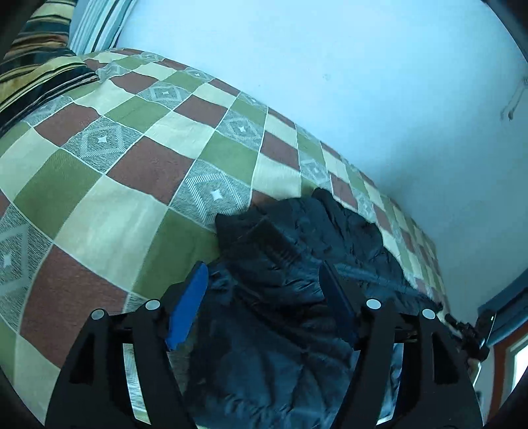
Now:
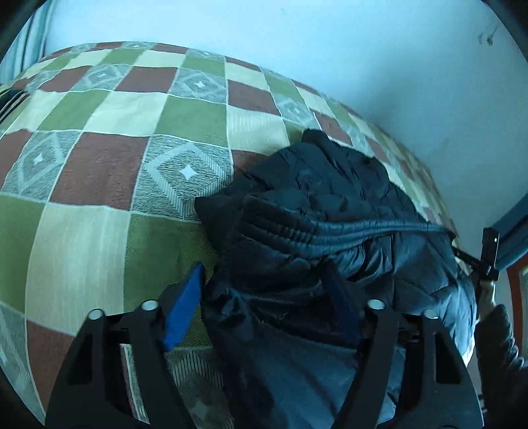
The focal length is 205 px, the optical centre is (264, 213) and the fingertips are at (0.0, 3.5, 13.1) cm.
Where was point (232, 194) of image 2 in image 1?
[244, 220]
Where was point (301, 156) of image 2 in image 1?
[305, 207]
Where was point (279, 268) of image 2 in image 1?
[264, 271]
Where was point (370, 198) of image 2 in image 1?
[358, 256]
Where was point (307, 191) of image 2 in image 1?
[301, 232]
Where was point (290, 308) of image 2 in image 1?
[268, 305]
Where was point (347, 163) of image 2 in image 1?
[345, 223]
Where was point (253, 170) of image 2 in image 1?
[264, 208]
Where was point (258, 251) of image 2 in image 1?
[254, 254]
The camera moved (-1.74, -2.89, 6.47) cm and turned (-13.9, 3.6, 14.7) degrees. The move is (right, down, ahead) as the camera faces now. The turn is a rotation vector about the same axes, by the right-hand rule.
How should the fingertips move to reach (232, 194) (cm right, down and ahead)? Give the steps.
Match in image 1: (244, 220)
Lens distortion: small
Corrected for the turn = (244, 220) rotated by (13.9, -3.6, -14.7) degrees = (227, 177)
Parallax in y = 177 - 194 = -17 px
Pixels from centre = 177 - 213 = -36 px
Depth = (focal length * move down - pixels from centre * move ahead) / parallax = (205 * (-2.89) - (-36) * 6.47) / (-17) = (-592.45 - (-232.92)) / (-17) = -359.53 / (-17) = 21.1 cm
Right of the camera = (x - centre x) * depth / focal length = (232 - 264) * 21.1 / 205 = -3.3 cm
Down from the camera = (y - centre y) * depth / focal length = (194 - 213) * 21.1 / 205 = -2.0 cm
Offset = (right, down, depth) - fingertips = (-3.3, -2.0, 21.1) - (0.0, 3.5, 13.1) = (-3.3, -5.5, 8.0) cm
Is that point where the fingertips would close? no
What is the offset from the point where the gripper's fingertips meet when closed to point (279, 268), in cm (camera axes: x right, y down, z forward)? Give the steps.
Match in image 1: (264, 271)
Lens distortion: small
Corrected for the turn = (264, 271) rotated by (13.9, -3.6, -14.7) degrees = (259, 220)
Parallax in y = 220 - 268 = -48 px
Pixels from centre = 220 - 213 = 7 px
Depth = (focal length * move down - pixels from centre * move ahead) / parallax = (205 * (-2.89) - 7 * 6.47) / (-48) = (-592.45 - 45.29) / (-48) = -637.74 / (-48) = 13.3 cm
Right of the camera = (x - centre x) * depth / focal length = (279 - 264) * 13.3 / 205 = 1.0 cm
Down from the camera = (y - centre y) * depth / focal length = (268 - 213) * 13.3 / 205 = 3.6 cm
Offset = (right, down, depth) - fingertips = (1.0, 3.6, 13.3) - (0.0, 3.5, 13.1) = (1.0, 0.1, 0.2) cm
Is that point where the fingertips would close? yes
